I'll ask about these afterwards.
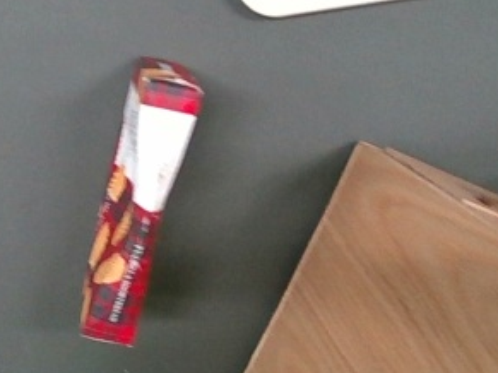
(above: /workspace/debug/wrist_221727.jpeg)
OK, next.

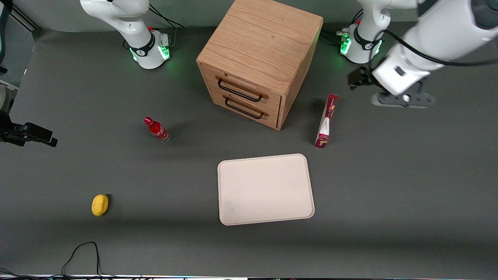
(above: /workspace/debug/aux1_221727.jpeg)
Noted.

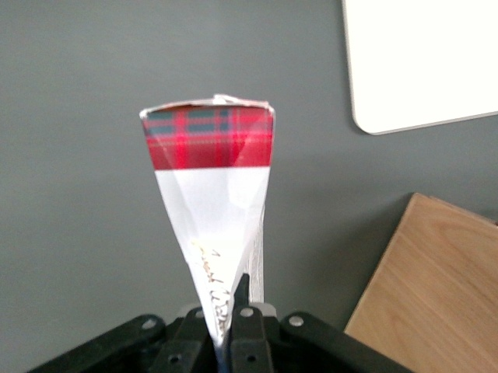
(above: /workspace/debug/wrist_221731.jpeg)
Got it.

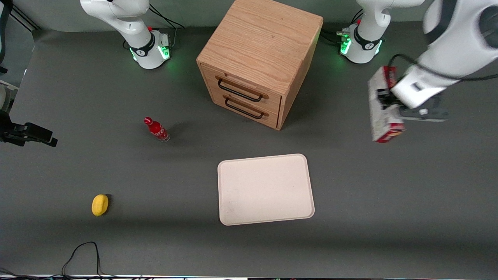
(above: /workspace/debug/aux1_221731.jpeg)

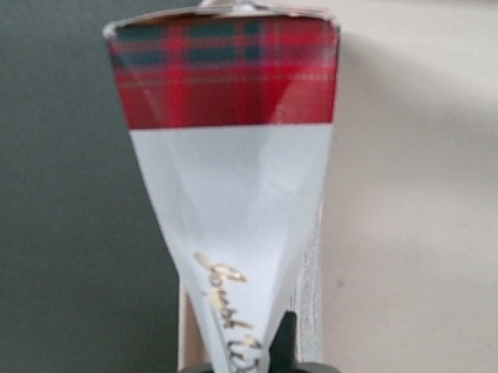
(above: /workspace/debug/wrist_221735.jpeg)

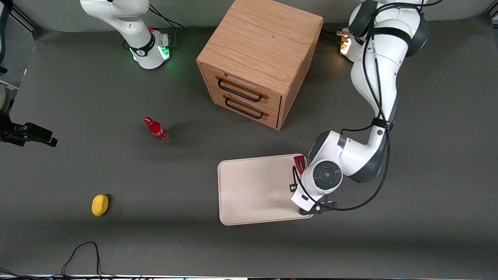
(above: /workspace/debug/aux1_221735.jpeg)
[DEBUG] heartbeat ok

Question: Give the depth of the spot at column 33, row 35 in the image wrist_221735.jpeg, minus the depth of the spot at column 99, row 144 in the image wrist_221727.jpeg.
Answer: -0.334 m

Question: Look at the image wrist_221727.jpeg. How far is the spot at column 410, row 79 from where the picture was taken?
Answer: 0.591 m

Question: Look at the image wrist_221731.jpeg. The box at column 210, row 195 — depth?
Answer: 0.109 m

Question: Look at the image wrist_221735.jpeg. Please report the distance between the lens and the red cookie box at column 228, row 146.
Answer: 0.108 m

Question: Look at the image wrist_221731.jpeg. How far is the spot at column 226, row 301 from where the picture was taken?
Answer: 0.114 m

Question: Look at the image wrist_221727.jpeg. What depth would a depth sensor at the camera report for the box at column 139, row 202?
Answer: 0.469 m

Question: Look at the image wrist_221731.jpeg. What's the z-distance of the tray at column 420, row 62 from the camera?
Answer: 0.472 m

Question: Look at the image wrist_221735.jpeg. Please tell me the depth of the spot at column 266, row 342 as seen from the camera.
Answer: 0.113 m

